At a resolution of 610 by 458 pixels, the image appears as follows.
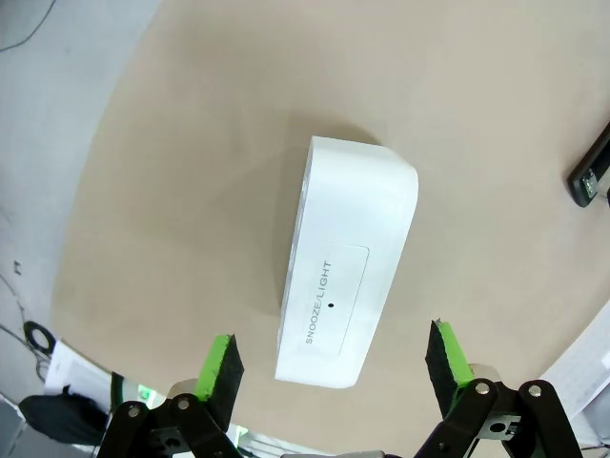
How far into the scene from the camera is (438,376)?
11.9cm

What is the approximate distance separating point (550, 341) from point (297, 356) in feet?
0.94

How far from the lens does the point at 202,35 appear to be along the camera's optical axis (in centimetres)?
16.9

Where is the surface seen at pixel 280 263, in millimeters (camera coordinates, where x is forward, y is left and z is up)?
(233, 16, -20)

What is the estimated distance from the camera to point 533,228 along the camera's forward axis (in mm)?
229

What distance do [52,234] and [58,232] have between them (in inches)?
1.49

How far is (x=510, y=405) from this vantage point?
0.281 ft

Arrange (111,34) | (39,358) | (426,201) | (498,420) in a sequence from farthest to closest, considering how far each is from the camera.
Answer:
(39,358) → (111,34) → (426,201) → (498,420)

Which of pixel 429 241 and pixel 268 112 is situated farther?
pixel 429 241

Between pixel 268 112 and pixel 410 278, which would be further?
pixel 410 278

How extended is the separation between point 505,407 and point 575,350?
0.32 m

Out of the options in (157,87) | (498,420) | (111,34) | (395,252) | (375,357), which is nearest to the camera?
(498,420)

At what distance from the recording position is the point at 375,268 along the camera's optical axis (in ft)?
0.50

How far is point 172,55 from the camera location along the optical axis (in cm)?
17.3

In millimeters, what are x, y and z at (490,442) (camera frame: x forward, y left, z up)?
(365, -254, -284)

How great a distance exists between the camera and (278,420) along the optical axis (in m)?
0.31

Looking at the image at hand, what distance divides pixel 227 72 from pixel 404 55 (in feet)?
0.34

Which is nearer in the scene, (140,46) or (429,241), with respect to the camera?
(140,46)

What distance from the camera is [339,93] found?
0.19 metres

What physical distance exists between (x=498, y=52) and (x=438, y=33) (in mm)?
44

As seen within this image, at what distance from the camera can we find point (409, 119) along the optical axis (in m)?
0.20

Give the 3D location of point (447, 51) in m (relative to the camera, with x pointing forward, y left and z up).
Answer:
(0.177, -0.086, 0.110)

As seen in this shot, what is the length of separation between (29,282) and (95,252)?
1.54 m
